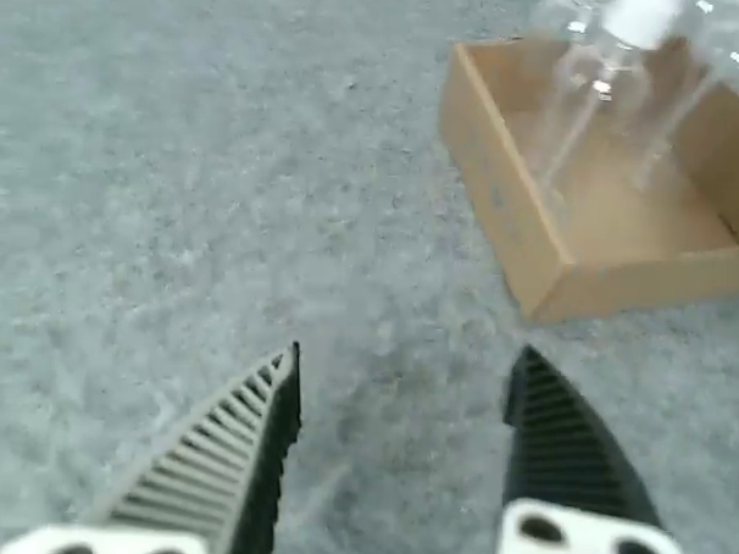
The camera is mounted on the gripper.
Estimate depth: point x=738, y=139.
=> 31.4 cm.
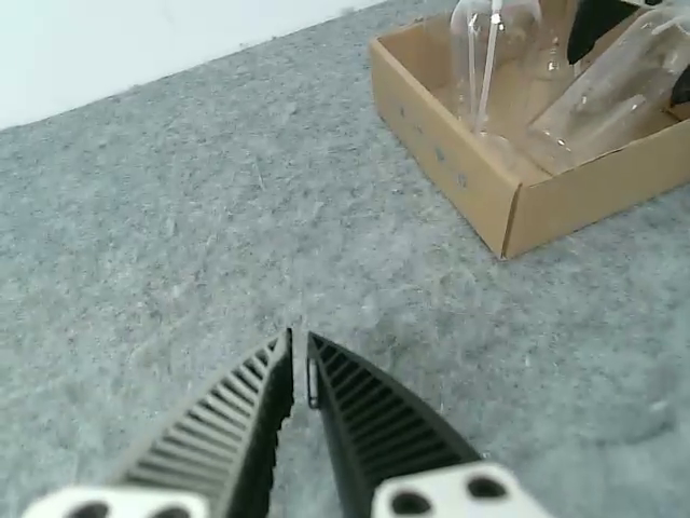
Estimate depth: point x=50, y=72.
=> 39.6 cm.
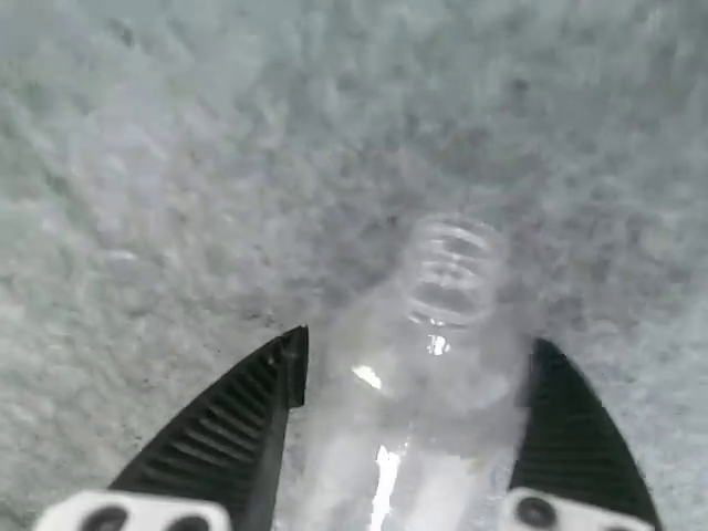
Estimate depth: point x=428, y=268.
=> 11.9 cm.
